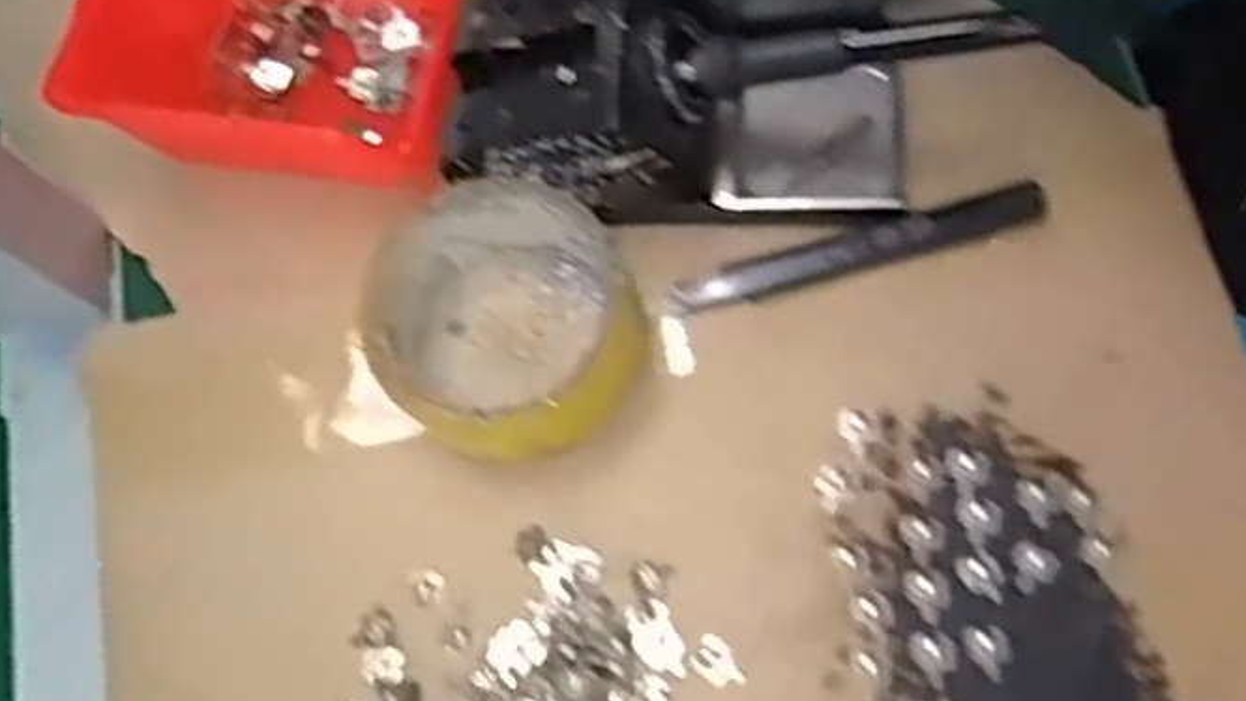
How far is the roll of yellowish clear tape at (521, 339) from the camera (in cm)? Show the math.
Edge pixels: (358, 321), (649, 322)
True span across the view ≈ 10.0 cm
Apparent span = √((649 − 358)² + (322 − 321)²) = 291 px
Focal length ≈ 1180 px
Distance = focal length × true span / apparent span = 1180 × 10.0 / 291 = 40.5 cm
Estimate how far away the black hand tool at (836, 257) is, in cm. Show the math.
Edge pixels: (667, 305), (1047, 199)
True span across the view ≈ 14.4 cm
Apparent span = √((1047 − 667)² + (305 − 199)²) = 395 px
Distance = focal length × true span / apparent span = 1180 × 14.4 / 395 = 43.0 cm
